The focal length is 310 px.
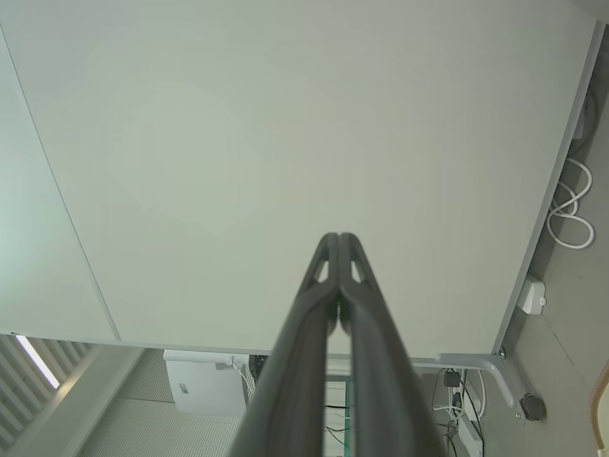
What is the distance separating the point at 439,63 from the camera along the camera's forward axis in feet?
1.829

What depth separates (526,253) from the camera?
0.720 metres

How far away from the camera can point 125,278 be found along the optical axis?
3.034 ft

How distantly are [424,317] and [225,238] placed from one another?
59.3cm

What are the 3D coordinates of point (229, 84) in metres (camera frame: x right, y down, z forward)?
(-0.148, -0.288, 0.635)

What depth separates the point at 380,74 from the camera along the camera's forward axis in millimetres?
583

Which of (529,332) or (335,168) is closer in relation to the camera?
(335,168)

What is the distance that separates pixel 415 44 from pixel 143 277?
0.885 meters

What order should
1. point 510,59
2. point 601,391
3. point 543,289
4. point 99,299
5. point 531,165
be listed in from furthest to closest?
point 99,299
point 543,289
point 531,165
point 510,59
point 601,391

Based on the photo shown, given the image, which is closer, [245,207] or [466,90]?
[466,90]

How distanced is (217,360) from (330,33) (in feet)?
3.521

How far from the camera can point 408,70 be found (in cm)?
57.2

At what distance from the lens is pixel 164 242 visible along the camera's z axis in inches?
33.38

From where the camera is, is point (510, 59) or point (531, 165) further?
point (531, 165)

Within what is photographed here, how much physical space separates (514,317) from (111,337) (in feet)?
4.217

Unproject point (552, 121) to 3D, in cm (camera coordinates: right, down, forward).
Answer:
(51.0, -22.2, 57.2)

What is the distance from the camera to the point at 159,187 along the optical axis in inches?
30.33

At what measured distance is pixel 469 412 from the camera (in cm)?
119.7

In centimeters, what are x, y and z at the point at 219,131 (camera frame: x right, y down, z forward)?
(-18.0, -20.7, 68.6)

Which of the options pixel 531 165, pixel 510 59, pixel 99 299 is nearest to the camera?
pixel 510 59

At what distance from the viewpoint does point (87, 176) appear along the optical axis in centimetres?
77.9

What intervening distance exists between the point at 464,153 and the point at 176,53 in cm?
61.4

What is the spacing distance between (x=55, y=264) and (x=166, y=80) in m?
0.651
